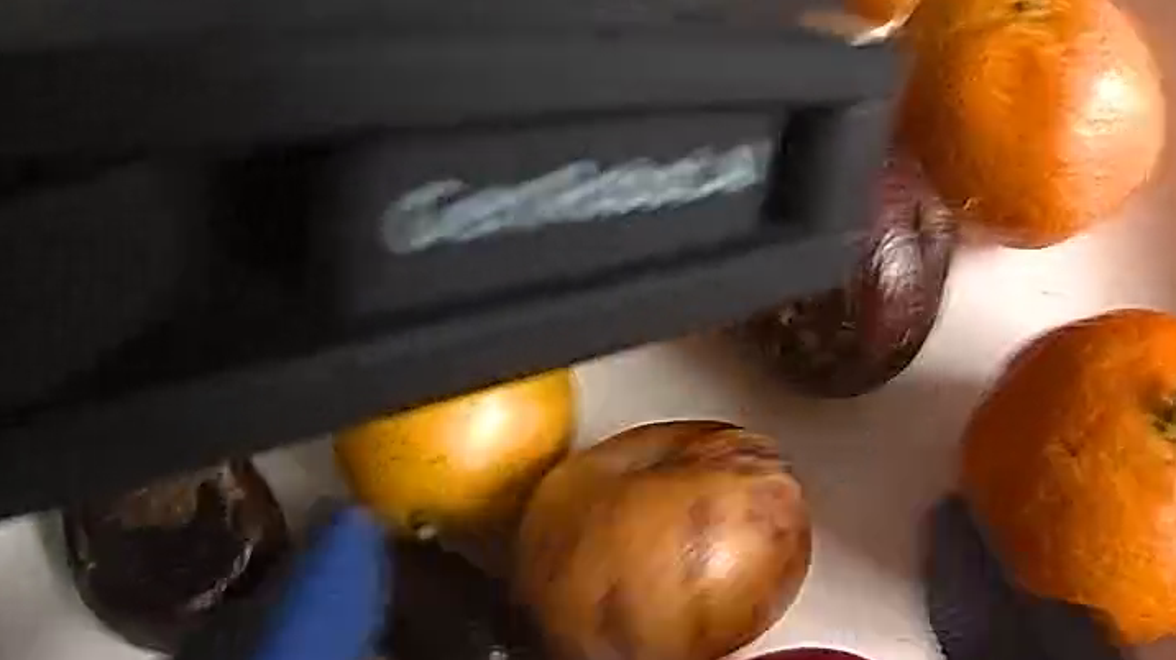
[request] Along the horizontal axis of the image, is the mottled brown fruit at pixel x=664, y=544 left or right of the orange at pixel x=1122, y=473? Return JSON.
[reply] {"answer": "left"}
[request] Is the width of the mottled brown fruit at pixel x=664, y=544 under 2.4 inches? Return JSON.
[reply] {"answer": true}
